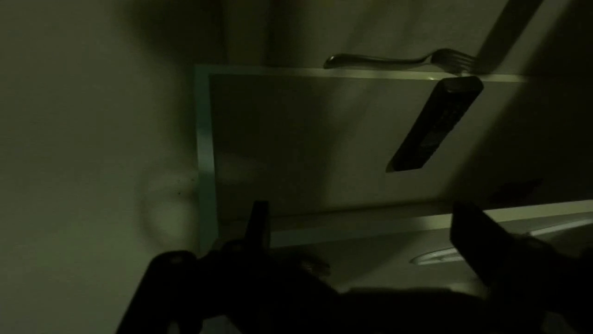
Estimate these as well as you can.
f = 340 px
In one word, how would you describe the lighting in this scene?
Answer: Dim
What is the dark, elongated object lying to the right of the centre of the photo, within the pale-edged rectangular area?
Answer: A remote control
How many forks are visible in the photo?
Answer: One fork
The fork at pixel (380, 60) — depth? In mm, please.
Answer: 378 mm
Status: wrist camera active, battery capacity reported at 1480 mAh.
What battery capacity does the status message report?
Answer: 1480 mAh
